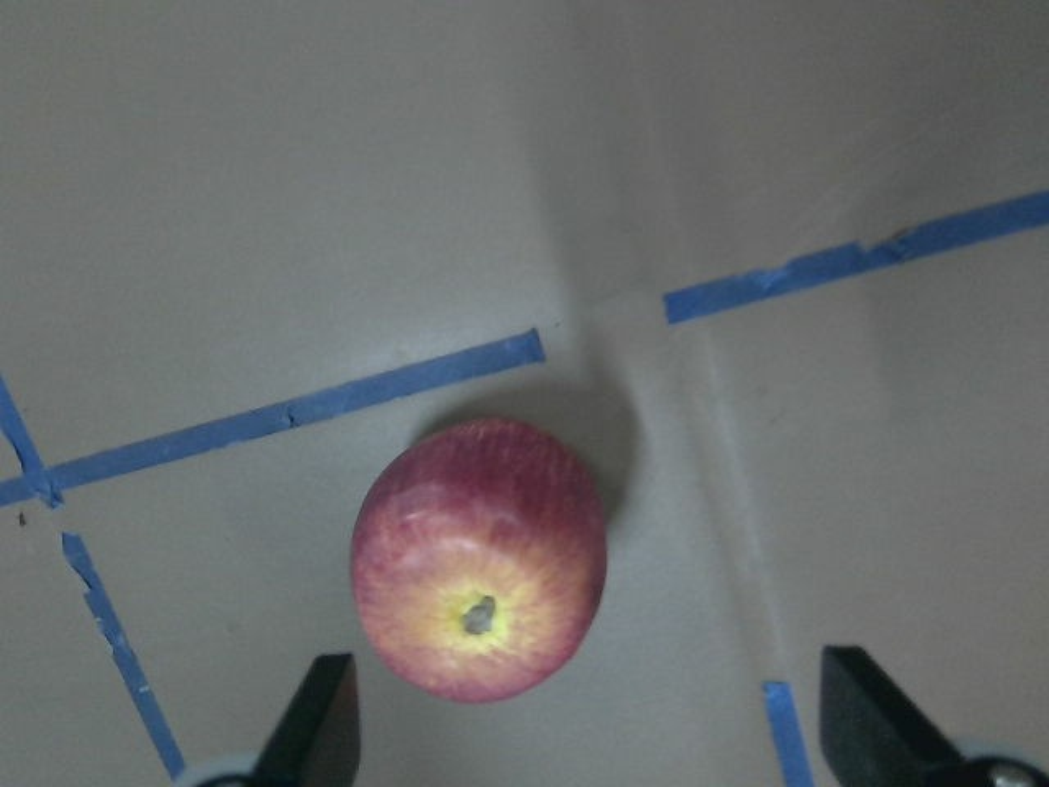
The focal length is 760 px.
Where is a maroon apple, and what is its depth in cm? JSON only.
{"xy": [479, 533], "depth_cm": 19.8}
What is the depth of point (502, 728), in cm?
28.4
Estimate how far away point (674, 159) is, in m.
0.224
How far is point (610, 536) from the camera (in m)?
0.258
